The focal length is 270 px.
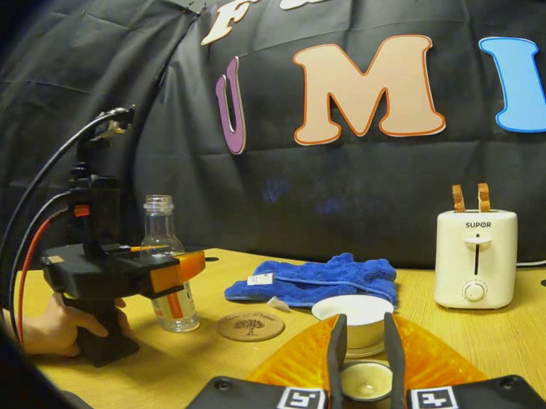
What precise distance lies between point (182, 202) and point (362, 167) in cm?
68.9

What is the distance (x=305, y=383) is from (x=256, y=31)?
3.505ft

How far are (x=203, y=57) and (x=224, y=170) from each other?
586mm

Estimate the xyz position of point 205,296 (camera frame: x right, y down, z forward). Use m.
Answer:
(-0.148, 0.200, 0.494)

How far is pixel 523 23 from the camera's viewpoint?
0.290m

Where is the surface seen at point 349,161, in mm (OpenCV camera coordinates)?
(183, -121, 618)

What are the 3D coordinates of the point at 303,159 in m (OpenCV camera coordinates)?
(0.076, -0.135, 0.693)

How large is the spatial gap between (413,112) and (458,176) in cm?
19.8

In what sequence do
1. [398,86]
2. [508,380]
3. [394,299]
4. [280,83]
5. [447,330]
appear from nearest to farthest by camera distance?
[508,380] → [447,330] → [394,299] → [398,86] → [280,83]

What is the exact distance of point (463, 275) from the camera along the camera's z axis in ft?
0.960

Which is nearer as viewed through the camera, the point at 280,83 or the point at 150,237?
the point at 150,237

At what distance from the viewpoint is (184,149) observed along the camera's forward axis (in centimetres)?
97.8

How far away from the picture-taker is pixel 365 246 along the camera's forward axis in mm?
635

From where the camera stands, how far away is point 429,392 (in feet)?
0.180

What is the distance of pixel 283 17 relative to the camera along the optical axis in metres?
0.726

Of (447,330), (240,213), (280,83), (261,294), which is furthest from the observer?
(240,213)

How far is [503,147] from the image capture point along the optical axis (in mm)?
392

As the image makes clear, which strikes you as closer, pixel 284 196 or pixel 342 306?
pixel 342 306

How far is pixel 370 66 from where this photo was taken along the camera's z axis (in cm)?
55.0

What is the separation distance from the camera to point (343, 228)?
26.03 inches

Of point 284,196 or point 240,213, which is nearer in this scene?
point 284,196

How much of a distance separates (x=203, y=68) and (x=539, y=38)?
3.809 feet

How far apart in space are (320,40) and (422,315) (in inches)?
32.08
